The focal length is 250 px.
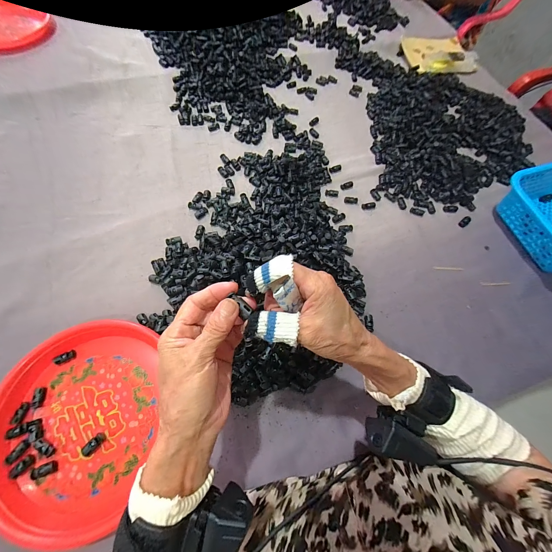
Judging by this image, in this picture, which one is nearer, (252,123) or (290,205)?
(290,205)

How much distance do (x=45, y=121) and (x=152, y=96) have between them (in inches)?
9.58

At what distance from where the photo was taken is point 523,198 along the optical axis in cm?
46.9

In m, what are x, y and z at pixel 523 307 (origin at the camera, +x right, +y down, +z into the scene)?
(0.451, 0.058, 0.458)

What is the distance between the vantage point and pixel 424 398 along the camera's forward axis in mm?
237

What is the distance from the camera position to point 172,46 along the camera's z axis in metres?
0.655

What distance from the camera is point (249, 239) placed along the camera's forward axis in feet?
1.489

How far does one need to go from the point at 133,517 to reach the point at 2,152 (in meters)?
0.736

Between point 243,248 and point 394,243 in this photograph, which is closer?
point 243,248

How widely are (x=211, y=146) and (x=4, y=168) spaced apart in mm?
422

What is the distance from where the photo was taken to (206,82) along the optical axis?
0.636 m

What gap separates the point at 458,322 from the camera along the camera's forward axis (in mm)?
450

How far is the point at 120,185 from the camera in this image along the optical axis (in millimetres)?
520

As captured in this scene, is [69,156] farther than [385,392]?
Yes

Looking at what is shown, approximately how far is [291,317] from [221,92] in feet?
2.178

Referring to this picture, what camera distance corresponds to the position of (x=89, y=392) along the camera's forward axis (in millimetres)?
368

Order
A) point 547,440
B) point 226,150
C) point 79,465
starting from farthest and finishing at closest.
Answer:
point 547,440 → point 226,150 → point 79,465

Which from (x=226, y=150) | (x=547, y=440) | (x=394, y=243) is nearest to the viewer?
(x=394, y=243)

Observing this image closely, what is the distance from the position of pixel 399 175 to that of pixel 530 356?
1.371ft

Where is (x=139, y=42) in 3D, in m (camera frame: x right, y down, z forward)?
(-0.370, -0.634, 0.682)

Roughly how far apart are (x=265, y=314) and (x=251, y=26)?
33.99 inches

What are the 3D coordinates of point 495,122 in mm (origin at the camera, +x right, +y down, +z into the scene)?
(533, -374, 611)

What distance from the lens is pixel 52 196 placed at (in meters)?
0.493
